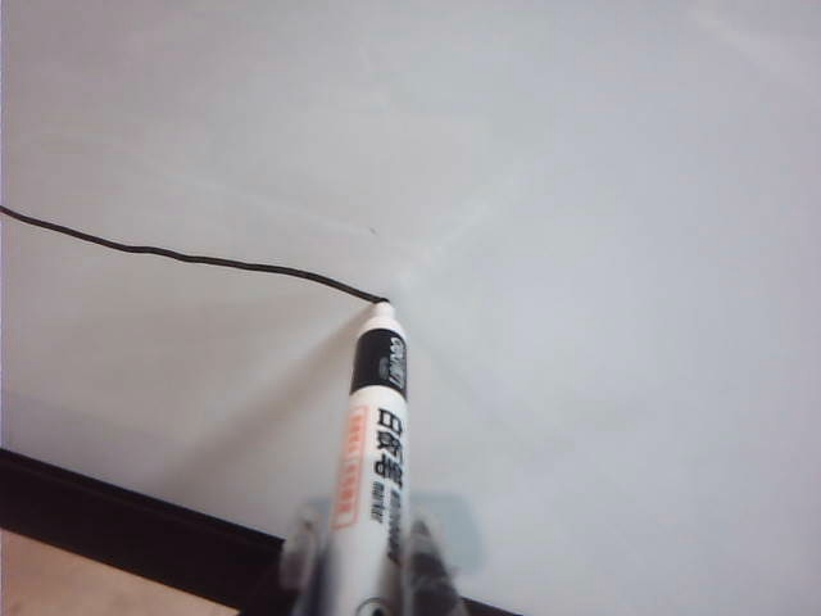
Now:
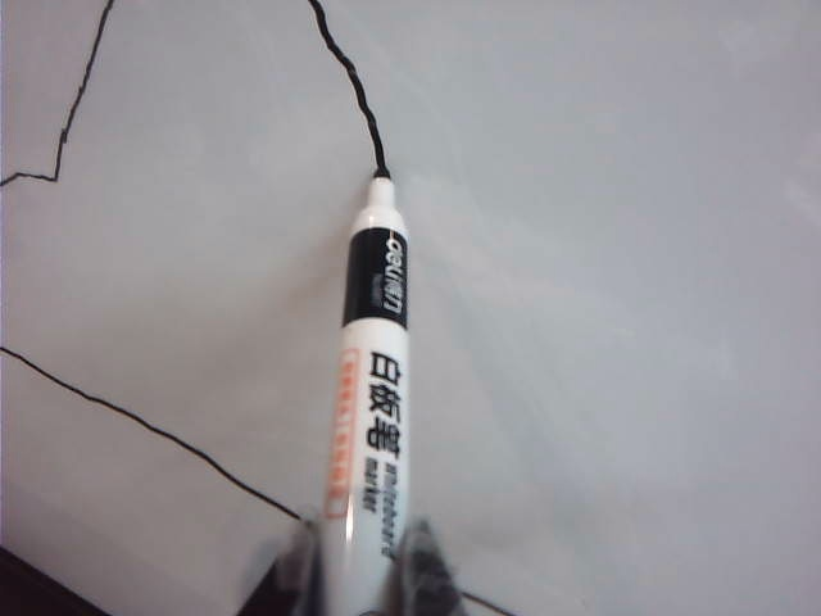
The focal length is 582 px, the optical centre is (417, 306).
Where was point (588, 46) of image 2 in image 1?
out of view
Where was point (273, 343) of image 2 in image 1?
out of view
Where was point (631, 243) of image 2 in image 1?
out of view
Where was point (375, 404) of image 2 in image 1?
moved
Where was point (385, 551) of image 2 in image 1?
moved
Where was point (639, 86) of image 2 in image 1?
out of view
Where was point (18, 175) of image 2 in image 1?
out of view
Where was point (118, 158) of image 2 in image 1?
out of view
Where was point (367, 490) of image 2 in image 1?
moved
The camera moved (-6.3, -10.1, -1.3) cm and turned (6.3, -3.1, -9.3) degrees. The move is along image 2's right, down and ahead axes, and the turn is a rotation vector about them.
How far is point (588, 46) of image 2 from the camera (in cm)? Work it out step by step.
In image 1: out of view, so can't triangulate
Depth ≈ 13.6 cm
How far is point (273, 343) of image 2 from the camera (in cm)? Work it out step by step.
In image 1: out of view, so can't triangulate
Depth ≈ 20.4 cm
